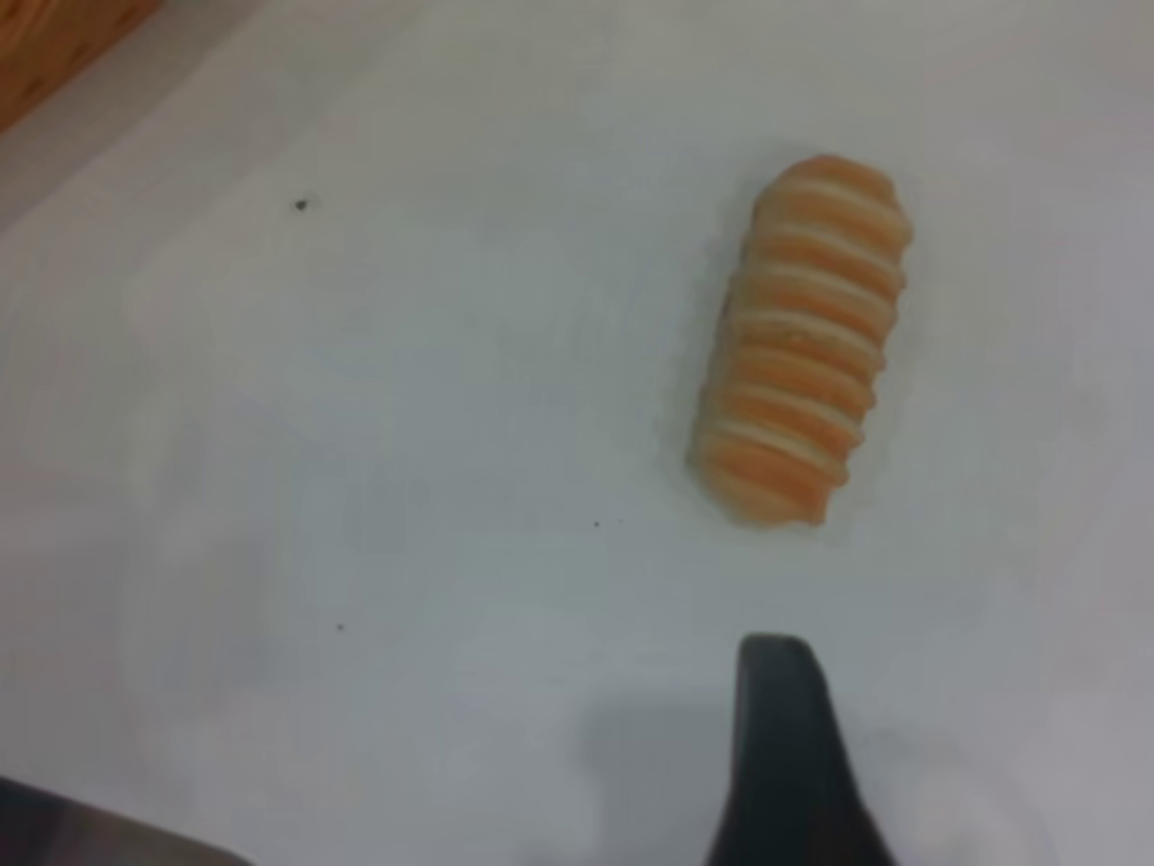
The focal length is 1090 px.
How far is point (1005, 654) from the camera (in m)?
0.42
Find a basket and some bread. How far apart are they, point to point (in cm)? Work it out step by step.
Basket: at (54, 47), depth ≈ 41.8 cm
Bread: at (803, 343), depth ≈ 39.7 cm
Difference in the image plane ≈ 30.1 cm
Depth difference = 41.8 - 39.7 = 2.1 cm
Total distance = sqrt(difference in the image plane^2 + depth difference^2) = sqrt(30.1^2 + 2.1^2) = 30.2 cm
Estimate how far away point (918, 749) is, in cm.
40.6
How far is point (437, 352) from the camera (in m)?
0.44
